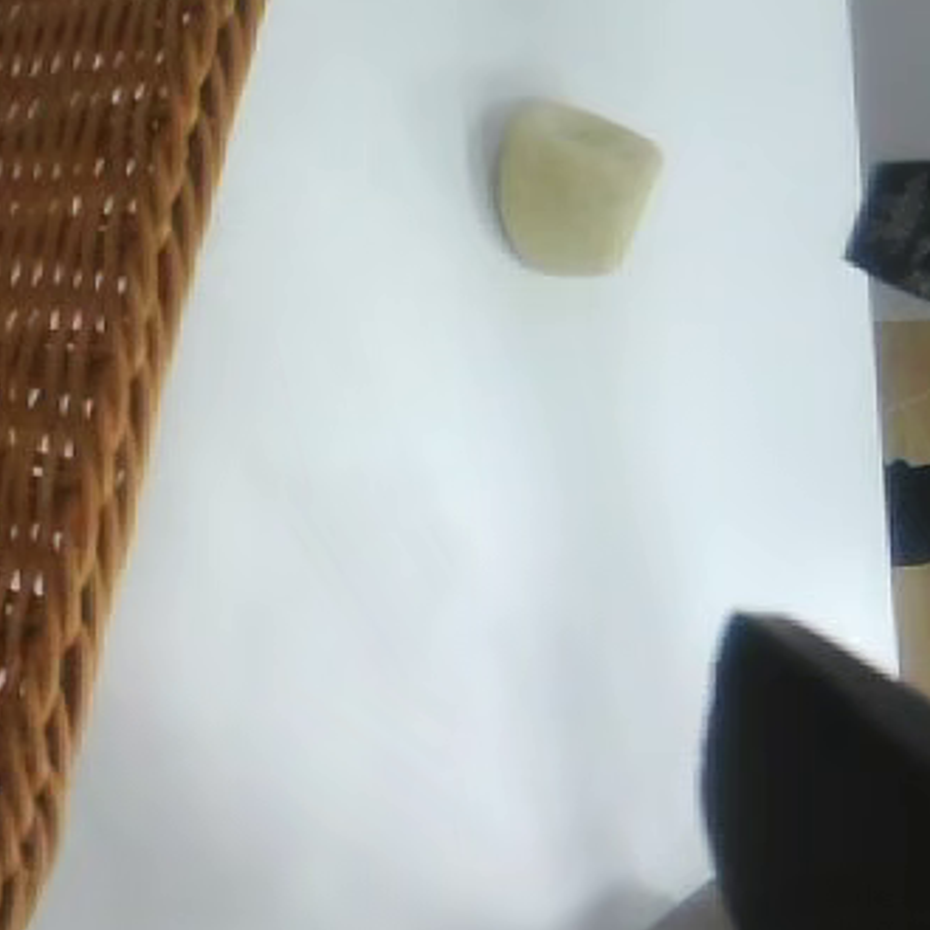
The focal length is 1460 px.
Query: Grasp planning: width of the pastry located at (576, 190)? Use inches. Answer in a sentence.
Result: A gripper closing on the pastry located at (576, 190) needs an opening of about 2.1 in.
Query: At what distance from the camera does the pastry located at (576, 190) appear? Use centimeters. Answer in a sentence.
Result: The z-distance from the camera to the pastry located at (576, 190) is 47.8 cm.
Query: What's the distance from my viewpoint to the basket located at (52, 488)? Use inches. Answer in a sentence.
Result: The z-distance from the camera to the basket located at (52, 488) is 9.8 in.
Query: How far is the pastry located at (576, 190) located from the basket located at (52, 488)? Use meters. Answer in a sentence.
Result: The segment joining the pastry located at (576, 190) and the basket located at (52, 488) has a length of 0.279 m.
